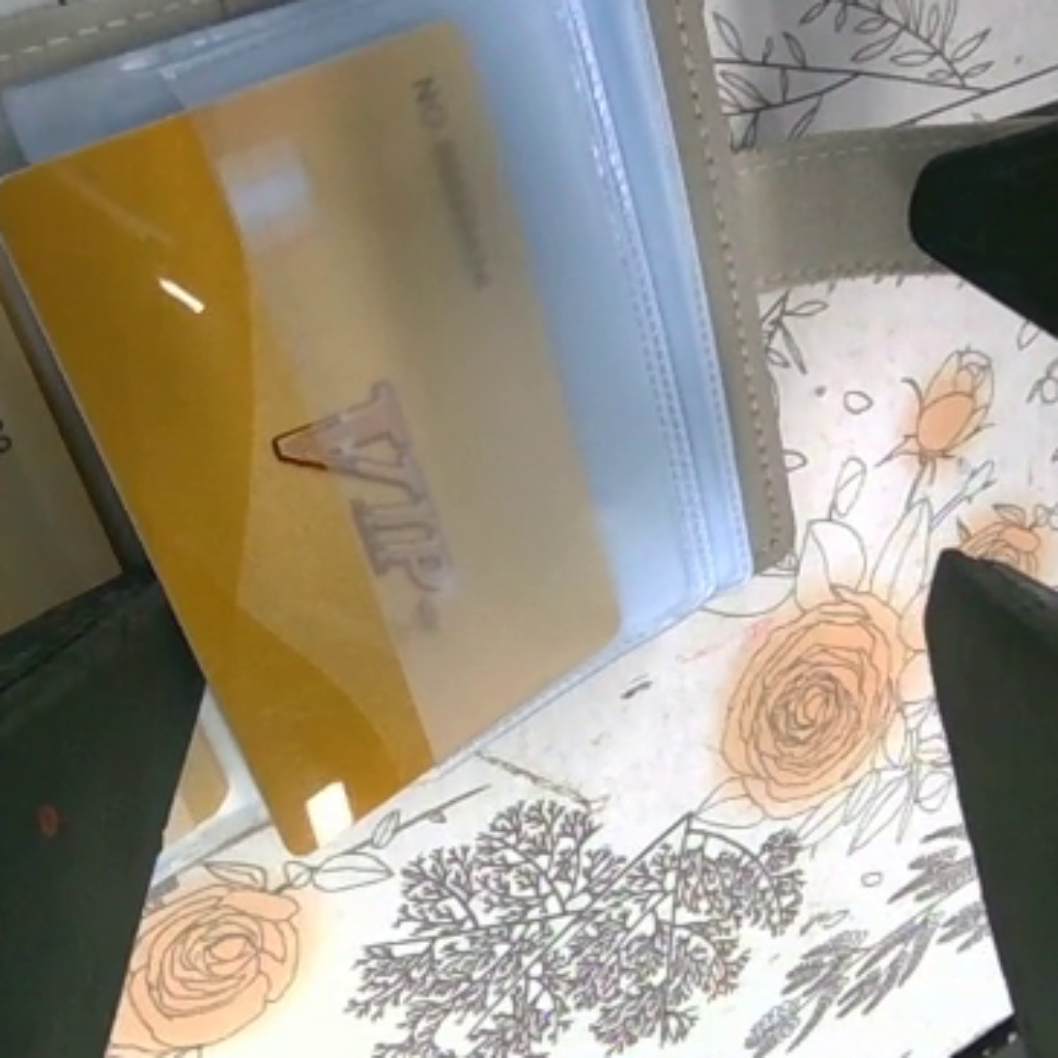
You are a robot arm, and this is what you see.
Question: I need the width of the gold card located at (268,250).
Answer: approx. 0.052 m

